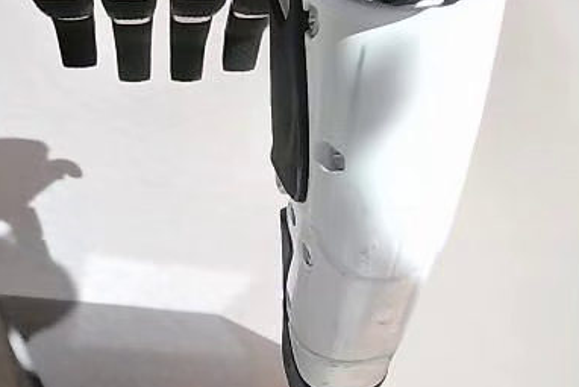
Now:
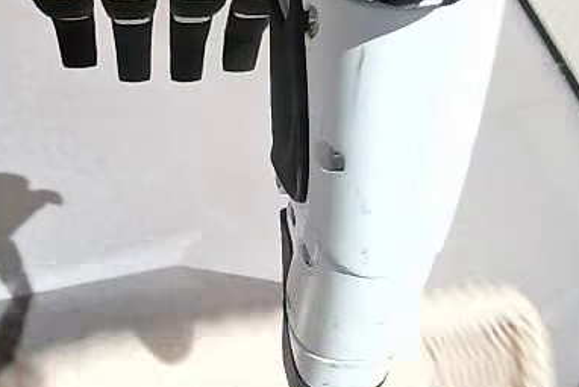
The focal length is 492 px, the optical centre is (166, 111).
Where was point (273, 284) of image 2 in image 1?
hidden
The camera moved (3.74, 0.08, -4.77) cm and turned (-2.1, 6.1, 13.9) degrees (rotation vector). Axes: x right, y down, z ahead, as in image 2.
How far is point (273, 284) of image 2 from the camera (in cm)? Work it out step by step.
Same point in image 1: hidden, so can't triangulate
Depth ≈ 71.2 cm
